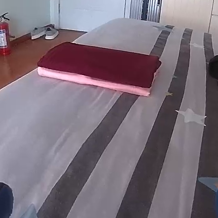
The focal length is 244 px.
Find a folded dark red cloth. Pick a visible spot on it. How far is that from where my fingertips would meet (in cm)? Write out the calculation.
Where the fingertips would meet: at (115, 176), depth ≈ 13.1 cm
Folded dark red cloth: at (100, 61), depth ≈ 63.0 cm
Ahead = object depth - fingertip depth = 63.0 - 13.1 = 49.9 cm
Right of the fingertips ≈ -4.1 cm
Down from the fingertips ≈ -16.9 cm
Distance = sqrt(ahead^2 + right^2 + down^2) = sqrt(49.9^2 + (-4.1)^2 + (-16.9)^2) = 52.8 cm
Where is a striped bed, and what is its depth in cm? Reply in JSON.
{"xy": [81, 138], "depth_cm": 43.7}
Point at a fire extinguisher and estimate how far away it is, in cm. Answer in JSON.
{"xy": [3, 36], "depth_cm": 185.8}
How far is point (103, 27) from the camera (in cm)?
107.8
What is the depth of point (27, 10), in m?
2.176
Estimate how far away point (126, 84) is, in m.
0.576
